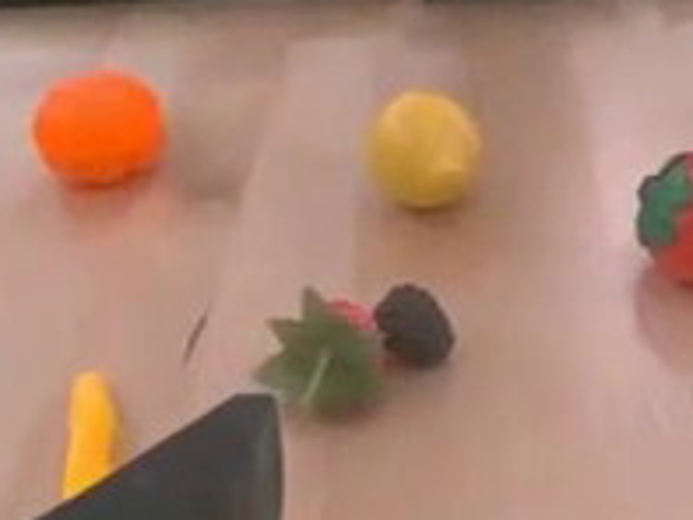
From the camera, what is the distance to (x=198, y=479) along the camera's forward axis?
8.7cm

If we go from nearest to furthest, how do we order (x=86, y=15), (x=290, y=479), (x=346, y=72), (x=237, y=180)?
(x=290, y=479), (x=237, y=180), (x=346, y=72), (x=86, y=15)

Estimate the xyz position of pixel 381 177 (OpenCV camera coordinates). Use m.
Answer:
(0.015, -0.031, 0.436)

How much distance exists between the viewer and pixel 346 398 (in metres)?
0.349

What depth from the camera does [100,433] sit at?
13.78 inches

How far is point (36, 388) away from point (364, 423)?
0.364 feet

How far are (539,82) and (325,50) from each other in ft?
0.368

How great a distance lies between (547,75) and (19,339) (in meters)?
0.263

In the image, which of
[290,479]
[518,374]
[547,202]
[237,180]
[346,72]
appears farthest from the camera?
[346,72]

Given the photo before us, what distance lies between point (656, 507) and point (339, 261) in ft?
0.521

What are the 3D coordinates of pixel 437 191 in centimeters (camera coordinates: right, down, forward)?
(3.5, -2.5, 42.5)

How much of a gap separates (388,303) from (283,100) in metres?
0.192

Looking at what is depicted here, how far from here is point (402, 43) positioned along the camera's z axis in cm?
56.3

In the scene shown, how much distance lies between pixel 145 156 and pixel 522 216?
0.520ft

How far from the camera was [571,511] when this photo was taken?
1.026 feet

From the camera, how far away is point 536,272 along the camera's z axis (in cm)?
40.3

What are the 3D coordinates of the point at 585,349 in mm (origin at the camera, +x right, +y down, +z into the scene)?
(79, 29, 367)

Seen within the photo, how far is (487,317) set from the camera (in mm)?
386

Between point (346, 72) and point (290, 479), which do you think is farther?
point (346, 72)

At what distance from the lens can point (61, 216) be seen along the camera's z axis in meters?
0.468

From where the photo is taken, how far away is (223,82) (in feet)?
1.805

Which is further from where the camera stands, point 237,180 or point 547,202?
point 237,180
